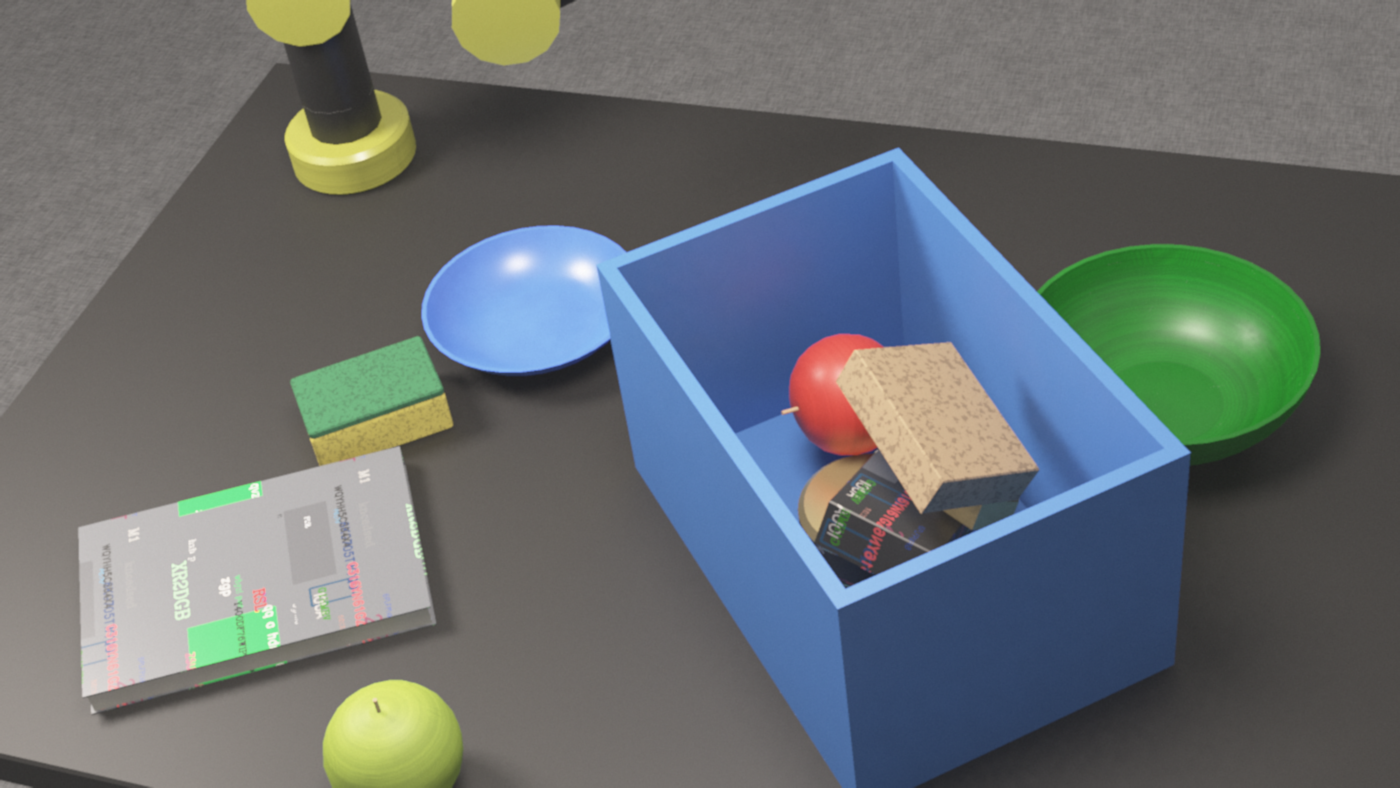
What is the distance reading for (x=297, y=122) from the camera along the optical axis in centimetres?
154.9

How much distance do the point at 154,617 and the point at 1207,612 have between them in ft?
2.043

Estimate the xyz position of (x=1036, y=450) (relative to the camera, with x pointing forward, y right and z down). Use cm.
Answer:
(117.5, 19.5, 3.3)

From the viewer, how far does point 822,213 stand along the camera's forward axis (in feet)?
3.981

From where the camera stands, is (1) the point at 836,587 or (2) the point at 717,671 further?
(2) the point at 717,671

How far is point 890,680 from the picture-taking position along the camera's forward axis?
1.022 m

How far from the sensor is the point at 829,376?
119.3 centimetres

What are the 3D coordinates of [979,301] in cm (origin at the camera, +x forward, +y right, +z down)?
(117.0, 16.2, -5.3)

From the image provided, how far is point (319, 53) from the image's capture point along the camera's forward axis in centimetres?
146.6

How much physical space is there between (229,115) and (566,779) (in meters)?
2.286

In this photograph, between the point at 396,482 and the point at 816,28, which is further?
the point at 816,28

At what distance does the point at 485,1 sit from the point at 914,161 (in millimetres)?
346

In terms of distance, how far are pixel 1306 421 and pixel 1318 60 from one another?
1.884 m

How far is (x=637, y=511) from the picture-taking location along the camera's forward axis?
126.3cm

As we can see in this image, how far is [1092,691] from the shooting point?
43.76 inches

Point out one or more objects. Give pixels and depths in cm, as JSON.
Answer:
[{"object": "sponge", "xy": [372, 402], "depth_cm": 130.9}, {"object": "bowl", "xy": [1194, 339], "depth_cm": 130.2}]

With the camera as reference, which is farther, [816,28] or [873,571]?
[816,28]

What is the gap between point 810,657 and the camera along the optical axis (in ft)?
3.455
